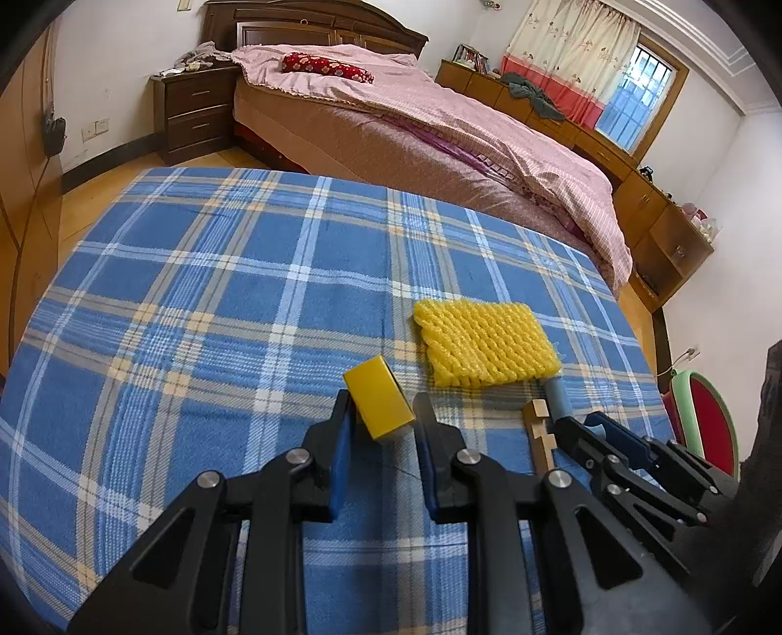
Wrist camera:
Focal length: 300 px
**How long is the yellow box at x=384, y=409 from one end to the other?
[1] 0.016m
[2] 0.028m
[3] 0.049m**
[2] 0.028m

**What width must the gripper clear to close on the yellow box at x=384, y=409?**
0.017m.

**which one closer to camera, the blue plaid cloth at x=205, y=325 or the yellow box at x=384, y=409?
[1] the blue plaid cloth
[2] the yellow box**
[2] the yellow box

